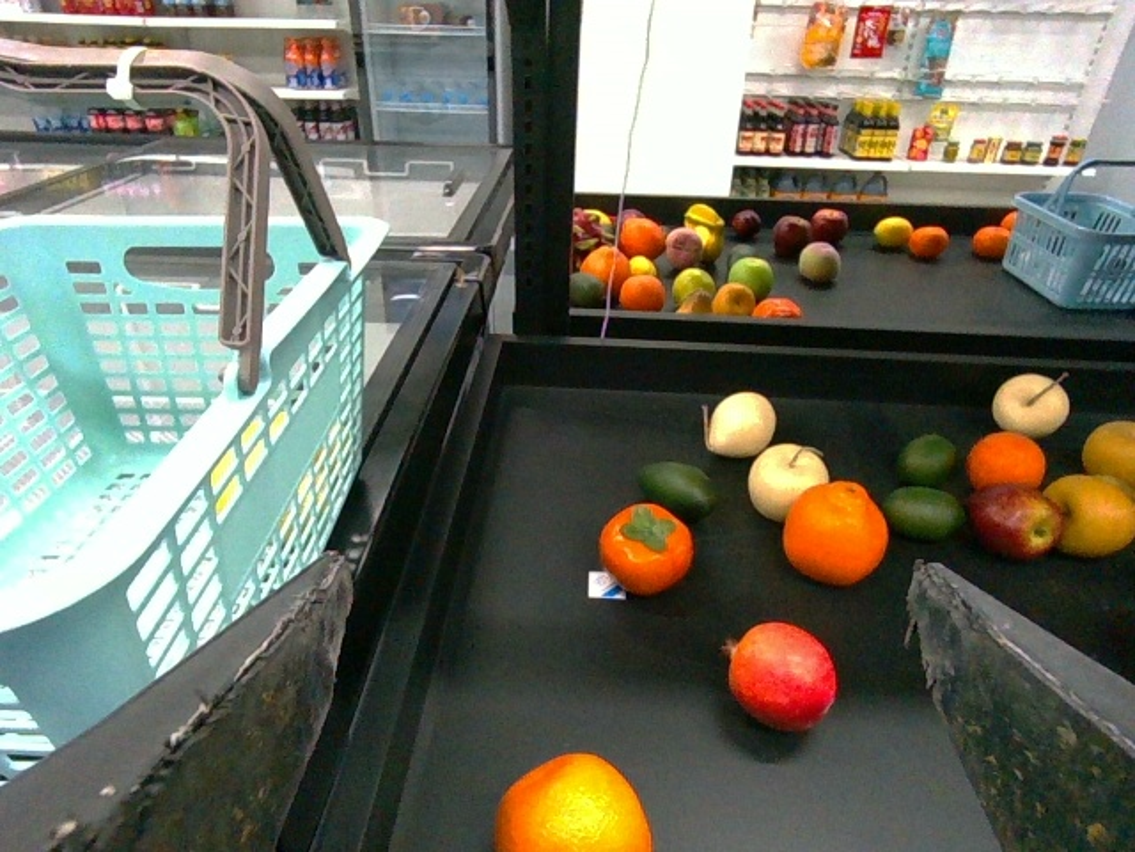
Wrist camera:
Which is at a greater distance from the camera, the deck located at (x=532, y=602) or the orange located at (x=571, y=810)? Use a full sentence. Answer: Of the deck located at (x=532, y=602) and the orange located at (x=571, y=810), the camera is farther from the deck.
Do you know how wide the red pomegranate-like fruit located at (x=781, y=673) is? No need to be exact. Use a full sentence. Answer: In reality, the red pomegranate-like fruit located at (x=781, y=673) is 8 centimeters wide.
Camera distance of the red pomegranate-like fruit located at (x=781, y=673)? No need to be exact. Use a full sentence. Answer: The red pomegranate-like fruit located at (x=781, y=673) has a depth from the camera of 53 centimeters.
